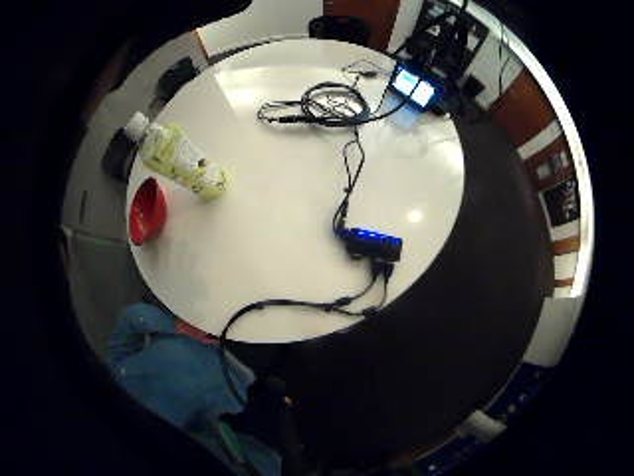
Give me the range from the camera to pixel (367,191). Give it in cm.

Roughly 26.3 centimeters.

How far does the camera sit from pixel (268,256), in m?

Somewhere near 0.243 meters.

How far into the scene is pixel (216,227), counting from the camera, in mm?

Around 251 millimeters.

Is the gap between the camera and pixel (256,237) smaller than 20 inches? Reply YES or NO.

YES

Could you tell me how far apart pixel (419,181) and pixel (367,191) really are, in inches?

Approximately 4.9 inches.

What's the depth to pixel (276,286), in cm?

Around 23.6 centimeters.

